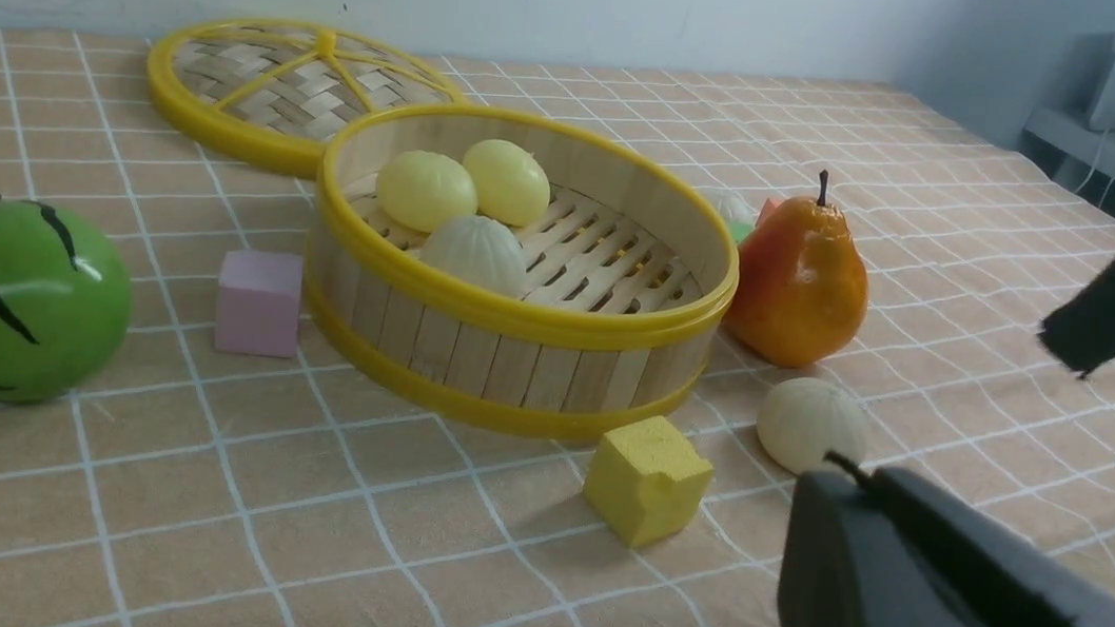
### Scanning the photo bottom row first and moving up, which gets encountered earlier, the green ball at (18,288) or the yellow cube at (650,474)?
The yellow cube

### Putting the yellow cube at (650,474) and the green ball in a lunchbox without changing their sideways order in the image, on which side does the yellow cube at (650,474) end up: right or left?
Right

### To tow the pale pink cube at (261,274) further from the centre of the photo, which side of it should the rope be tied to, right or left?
Left

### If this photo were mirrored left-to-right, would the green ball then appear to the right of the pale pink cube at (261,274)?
Yes

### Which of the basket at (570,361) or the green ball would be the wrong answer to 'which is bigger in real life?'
The green ball

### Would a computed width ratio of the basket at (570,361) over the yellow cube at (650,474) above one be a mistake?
No

